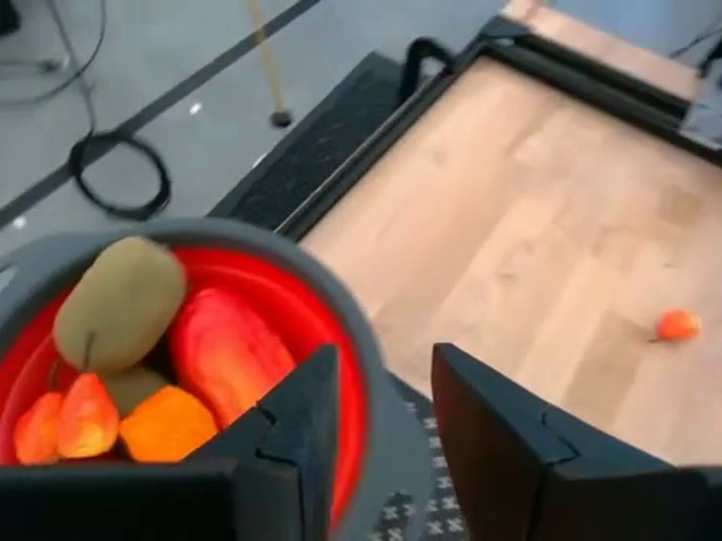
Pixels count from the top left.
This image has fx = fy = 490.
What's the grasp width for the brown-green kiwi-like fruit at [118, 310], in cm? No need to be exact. A grasp on the brown-green kiwi-like fruit at [118, 310] requires a jaw opening of about 5cm.
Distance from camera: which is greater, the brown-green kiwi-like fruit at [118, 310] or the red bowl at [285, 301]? Between the red bowl at [285, 301] and the brown-green kiwi-like fruit at [118, 310], the one that lies farther from the camera is the red bowl.
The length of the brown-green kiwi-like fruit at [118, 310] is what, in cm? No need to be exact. The longest visible dimension of the brown-green kiwi-like fruit at [118, 310] is 7cm.
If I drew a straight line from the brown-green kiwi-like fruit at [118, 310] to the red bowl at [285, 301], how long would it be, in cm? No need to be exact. The actual distance between the brown-green kiwi-like fruit at [118, 310] and the red bowl at [285, 301] is close to 9cm.
